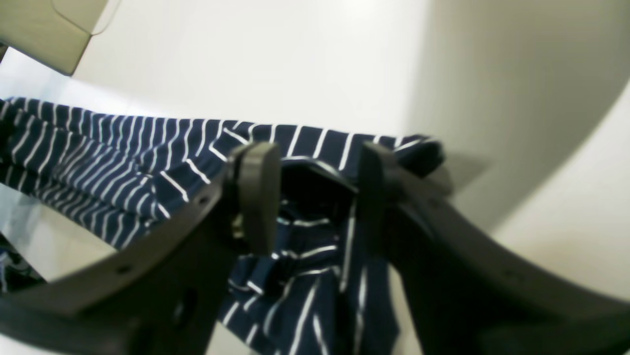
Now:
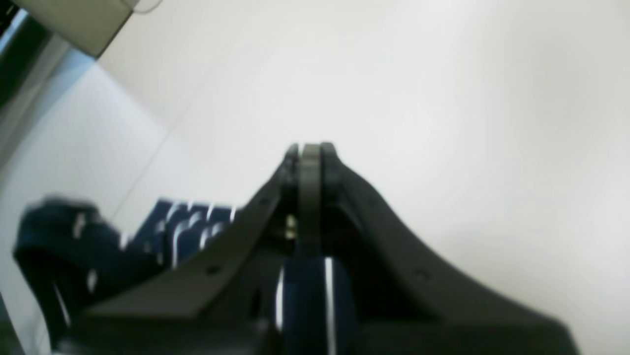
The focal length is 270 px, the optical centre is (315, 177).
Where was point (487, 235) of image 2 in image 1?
[309, 53]
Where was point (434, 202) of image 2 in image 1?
[282, 49]
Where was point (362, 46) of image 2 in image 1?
out of view
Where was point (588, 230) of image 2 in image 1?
[355, 27]
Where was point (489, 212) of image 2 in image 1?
[309, 41]
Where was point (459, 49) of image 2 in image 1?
out of view
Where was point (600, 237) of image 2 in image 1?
[360, 28]
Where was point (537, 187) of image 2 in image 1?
[330, 18]
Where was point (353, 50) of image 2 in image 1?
out of view
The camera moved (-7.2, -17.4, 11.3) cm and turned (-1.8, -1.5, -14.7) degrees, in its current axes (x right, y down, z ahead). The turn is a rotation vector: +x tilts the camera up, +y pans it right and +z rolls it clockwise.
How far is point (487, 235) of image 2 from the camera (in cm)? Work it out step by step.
In image 1: (309, 53)
Lens distortion: small
Corrected for the turn = (309, 53) rotated by (1.8, 1.5, 14.7) degrees = (349, 46)
Disparity in y = 46 - 235 = -189 px
Pixels from centre = 46 - 177 = -131 px
Depth = (focal length × move down - pixels from centre × move ahead) / disparity = (270 × (-17.4) - (-131) × 11.3) / (-189) = (-4698 - (-1480.3)) / (-189) = -3217.7 / (-189) = 17.0 cm
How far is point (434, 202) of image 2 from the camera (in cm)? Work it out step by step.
In image 1: (282, 49)
Lens distortion: small
Corrected for the turn = (282, 49) rotated by (1.8, 1.5, 14.7) degrees = (324, 35)
Disparity in y = 35 - 202 = -167 px
Pixels from centre = 35 - 177 = -142 px
Depth = (focal length × move down - pixels from centre × move ahead) / disparity = (270 × (-17.4) - (-142) × 11.3) / (-167) = (-4698 - (-1604.6)) / (-167) = -3093.4 / (-167) = 18.5 cm
